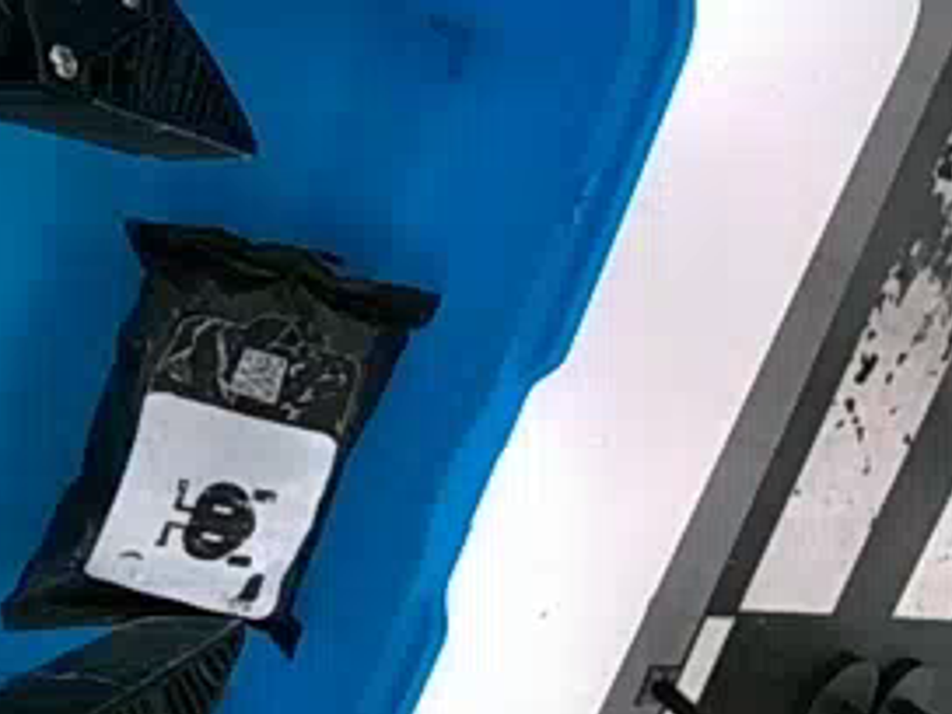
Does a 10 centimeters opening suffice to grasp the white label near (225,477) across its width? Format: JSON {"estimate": true}
